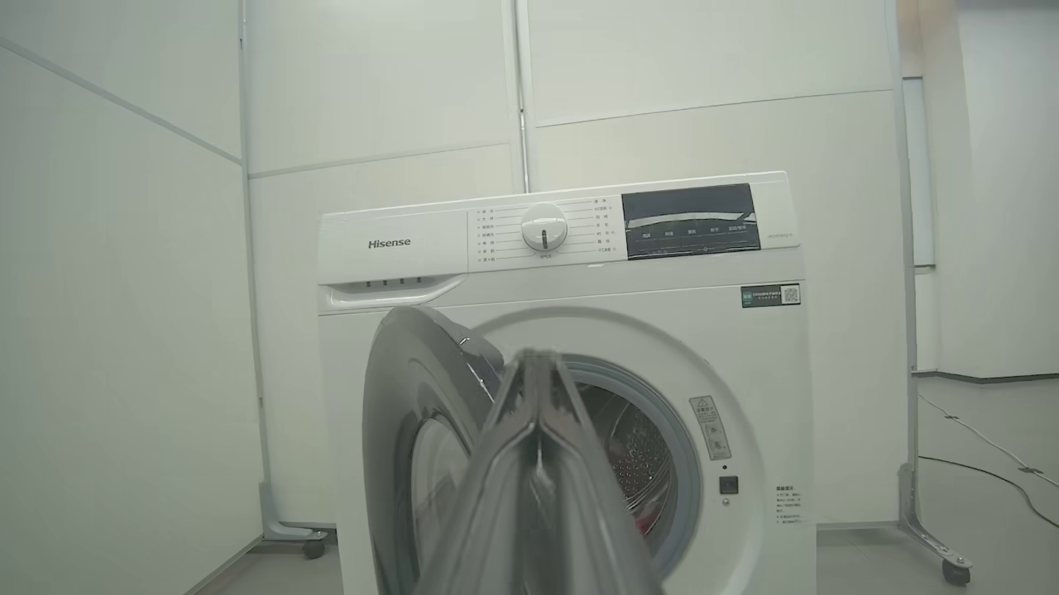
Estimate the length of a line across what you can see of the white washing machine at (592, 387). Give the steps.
Actual span ≈ 54.2 cm
Edges: (324, 393), (810, 383)
Apparent span = sqrt((810 - 324)^2 + (393 - 383)^2) = 486 px
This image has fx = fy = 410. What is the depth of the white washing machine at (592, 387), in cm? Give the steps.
Distance = focal length * actual span / apparent span = 410 * 54.2 / 486 = 45.7 cm
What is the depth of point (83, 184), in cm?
69.1
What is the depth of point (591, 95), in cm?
82.8
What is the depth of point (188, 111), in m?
0.862
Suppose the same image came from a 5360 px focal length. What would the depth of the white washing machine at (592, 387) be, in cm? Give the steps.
Distance = focal length * actual span / apparent span = 5360 * 54.2 / 486 = 597.8 cm
